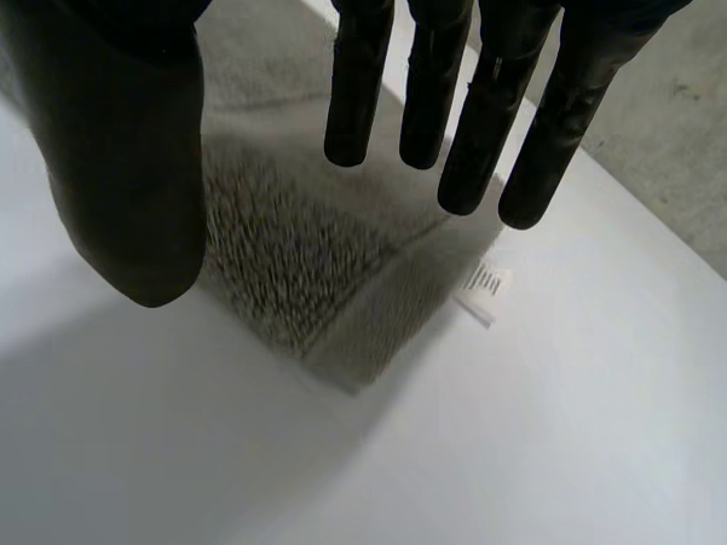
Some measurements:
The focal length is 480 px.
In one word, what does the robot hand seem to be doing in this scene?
Reaching
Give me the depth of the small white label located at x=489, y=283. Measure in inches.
Approximately 13.3 in
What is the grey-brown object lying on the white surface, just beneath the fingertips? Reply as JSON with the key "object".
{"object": "towel or cloth"}
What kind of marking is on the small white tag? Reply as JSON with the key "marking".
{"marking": "dark printed lines"}
